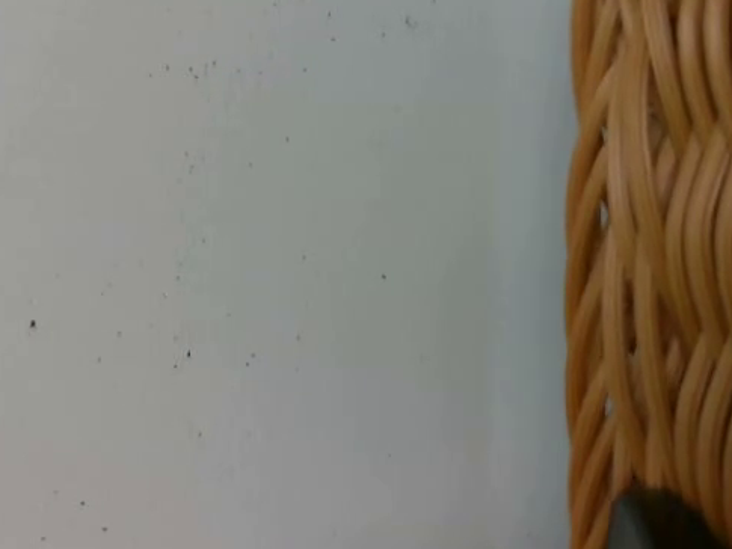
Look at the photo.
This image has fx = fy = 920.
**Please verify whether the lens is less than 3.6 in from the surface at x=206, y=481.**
nope

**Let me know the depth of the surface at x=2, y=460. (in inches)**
7.1 in

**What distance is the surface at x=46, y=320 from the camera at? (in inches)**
7.2 in

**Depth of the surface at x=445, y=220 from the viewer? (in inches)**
9.2 in

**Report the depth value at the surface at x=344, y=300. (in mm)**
219 mm

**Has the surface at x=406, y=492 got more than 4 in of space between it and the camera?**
yep

